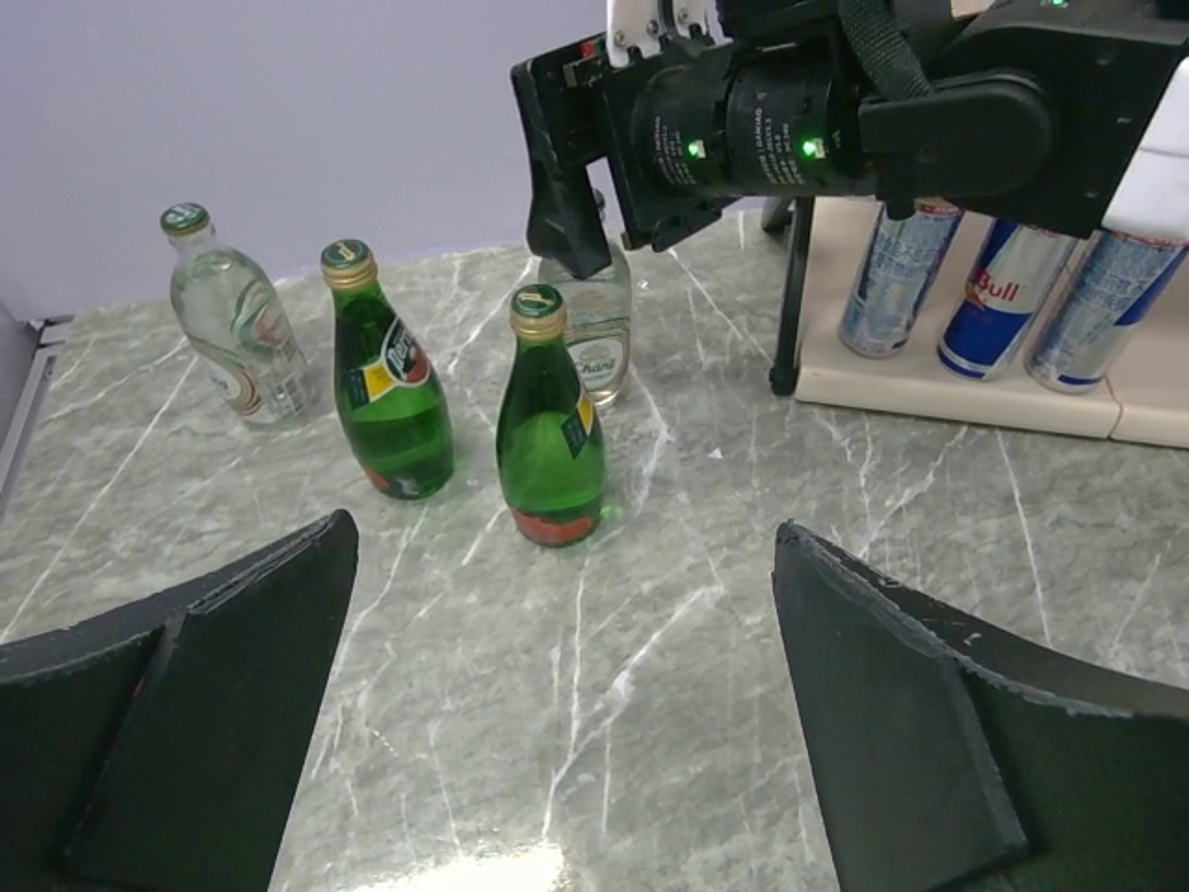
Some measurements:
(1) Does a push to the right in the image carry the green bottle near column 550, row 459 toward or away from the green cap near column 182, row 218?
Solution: away from
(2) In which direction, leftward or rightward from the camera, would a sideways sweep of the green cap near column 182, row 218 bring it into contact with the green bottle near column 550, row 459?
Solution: rightward
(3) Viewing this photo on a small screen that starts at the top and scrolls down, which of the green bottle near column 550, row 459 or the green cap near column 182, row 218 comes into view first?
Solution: the green cap
